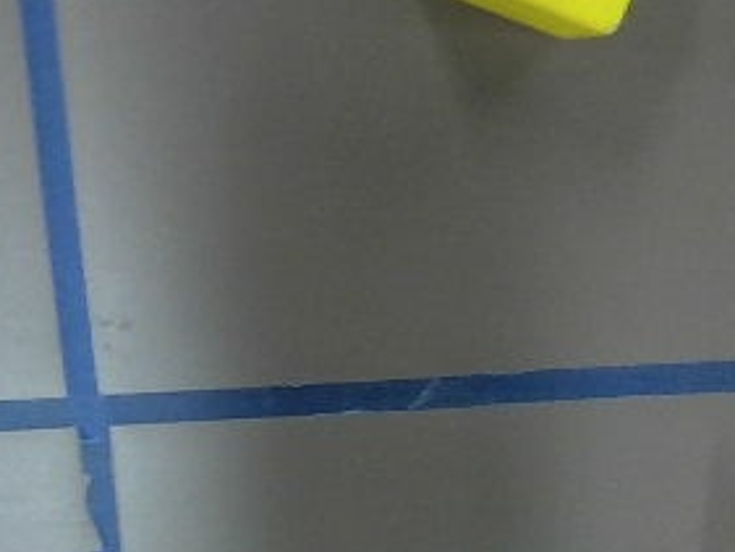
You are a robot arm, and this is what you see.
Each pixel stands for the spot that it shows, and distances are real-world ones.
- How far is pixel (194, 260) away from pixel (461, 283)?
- ~3.1 in.
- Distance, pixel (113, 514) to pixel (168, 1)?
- ~6.1 in.
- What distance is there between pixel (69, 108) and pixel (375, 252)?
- ~3.9 in.
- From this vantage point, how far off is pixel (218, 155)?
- ~14.0 in.
